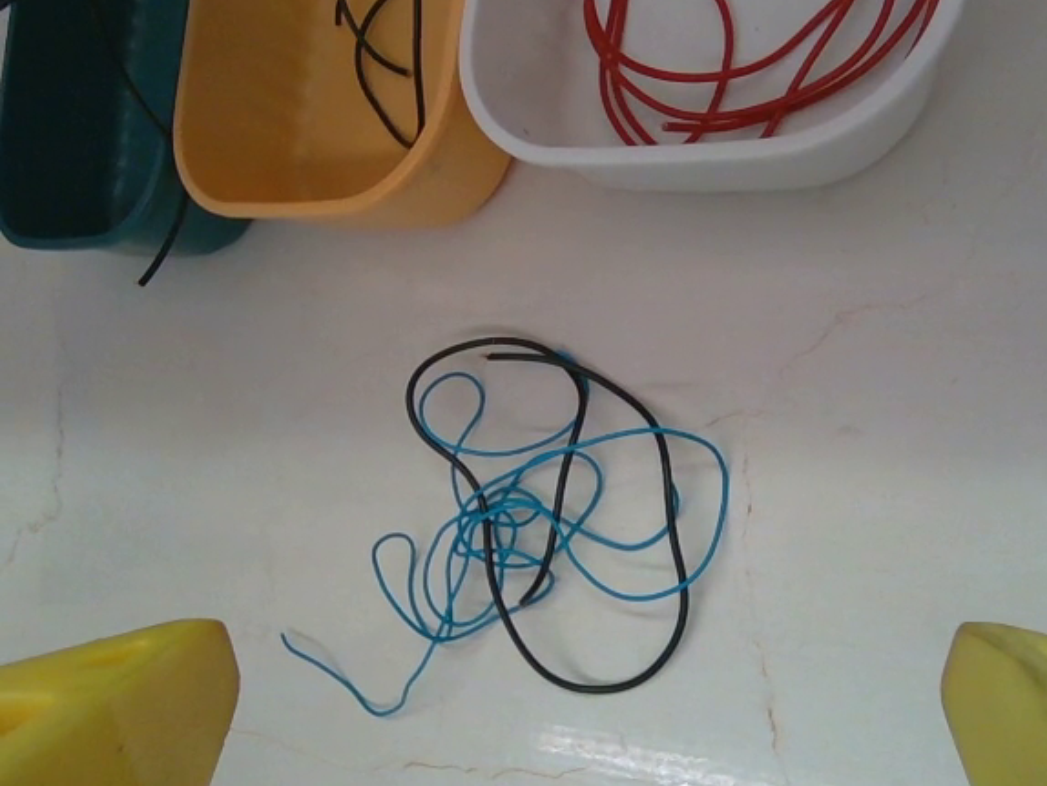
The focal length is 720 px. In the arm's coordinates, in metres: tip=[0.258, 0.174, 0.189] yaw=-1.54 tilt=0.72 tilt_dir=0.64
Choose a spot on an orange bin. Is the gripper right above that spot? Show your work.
Orange bin: at (281, 137)
Going straight down, the gripper lands at: (813, 548)
Offset right in the image ≈ -0.257 m
Offset up in the image ≈ 0.199 m
Image right, in the arm's axes = (cos(yaw), sin(yaw)) = (cos(-1.54), sin(-1.54)) = (0.031, -1.000)
Image up, in the arm's axes = (-sin(yaw), cos(yaw)) = (1.000, 0.031)
Move = offset right * image right + offset up * image up = -0.257 * (0.031, -1.000) + 0.199 * (1.000, 0.031) = (0.191, 0.263) m
Goal = tip + move = (0.258, 0.174) + (0.191, 0.263) = (0.449, 0.437) m
Distance to move = sqrt(0.191^2 + 0.263^2) = 0.325 m
Lined up (within 0.02 m)? 0.325 >= 0.02, so no
